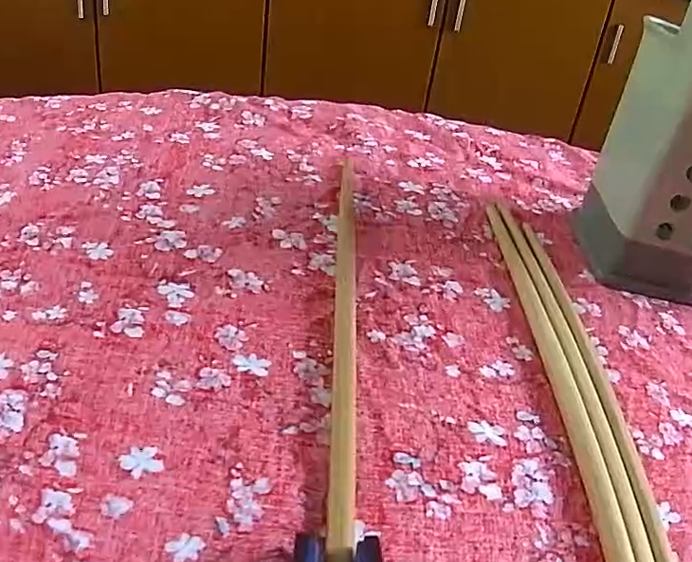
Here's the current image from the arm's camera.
Q1. How far does the spot at column 28, row 431 sit from the spot at column 404, row 378? In inches, please. Digits only.
A1. 4.1

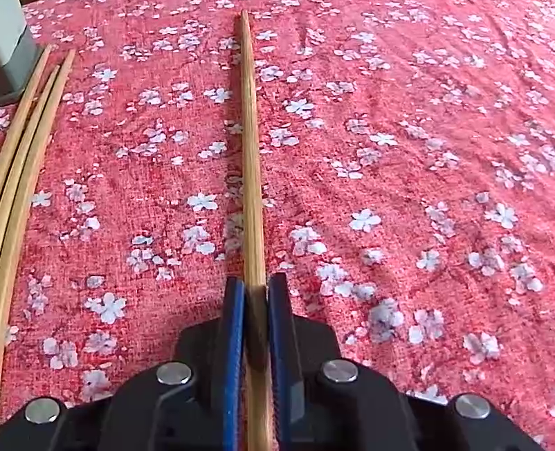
Q2. How far does the spot at column 369, row 263 sit from the spot at column 239, row 42? In inches, please. Digits only.
A2. 5.5

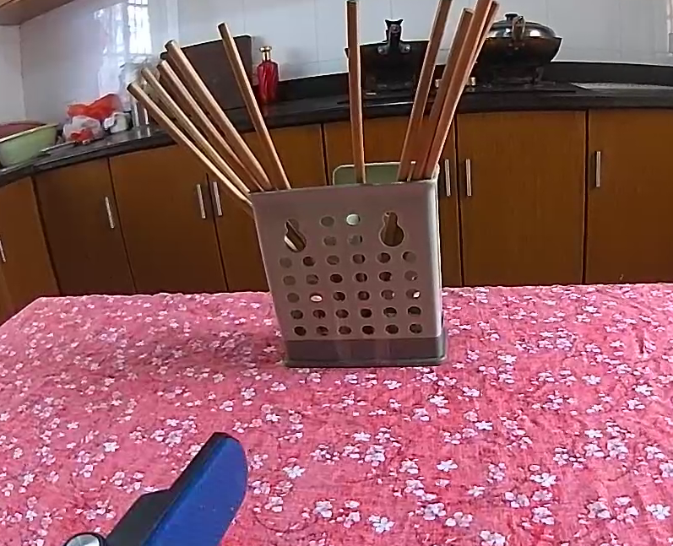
Q3. How far does the spot at column 71, row 205 sit from the spot at column 580, row 269? In inches, please. Digits only.
A3. 66.6

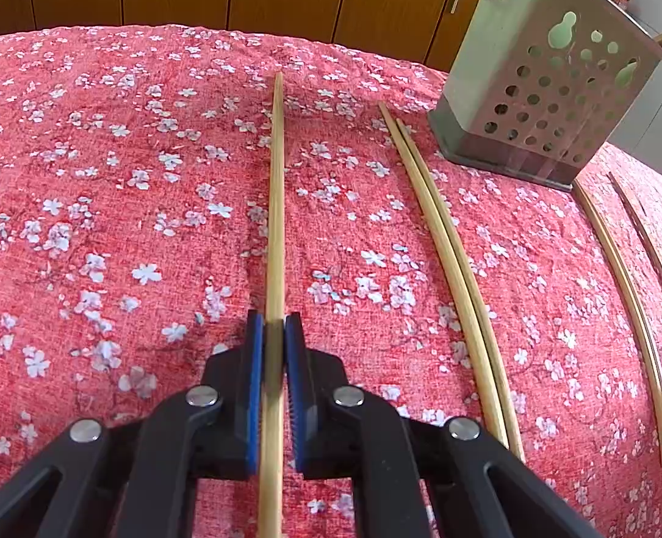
Q4. How far does the spot at column 437, row 224 sit from the spot at column 356, row 382? In inches, please. Digits only.
A4. 3.4

